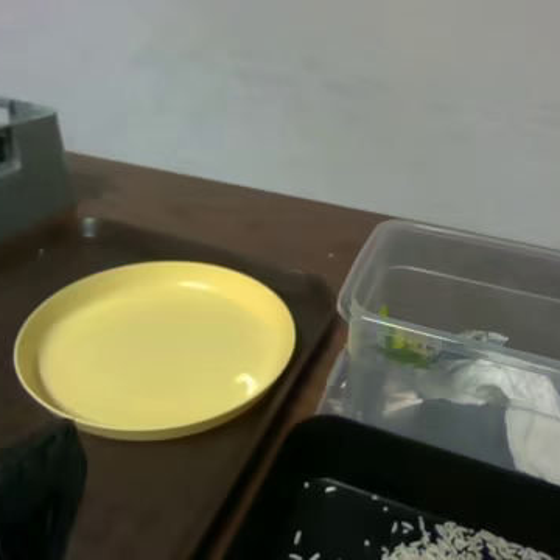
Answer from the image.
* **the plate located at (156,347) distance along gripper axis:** 23.7 centimeters
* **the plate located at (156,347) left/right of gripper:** left
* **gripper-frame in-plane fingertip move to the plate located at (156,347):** 12.1 centimeters left, then 12.5 centimeters down
